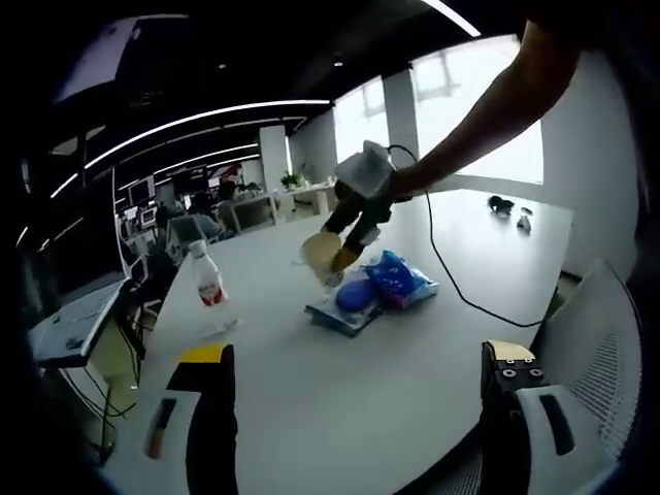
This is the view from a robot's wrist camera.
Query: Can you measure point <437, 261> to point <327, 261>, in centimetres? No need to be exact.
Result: 34 centimetres.
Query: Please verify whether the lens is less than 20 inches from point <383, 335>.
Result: Yes.
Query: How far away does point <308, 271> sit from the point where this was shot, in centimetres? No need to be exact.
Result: 58 centimetres.
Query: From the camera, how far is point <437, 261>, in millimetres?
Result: 552 millimetres.
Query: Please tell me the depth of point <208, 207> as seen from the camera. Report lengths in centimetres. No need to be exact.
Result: 203 centimetres.
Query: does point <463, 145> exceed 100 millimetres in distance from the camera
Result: Yes.
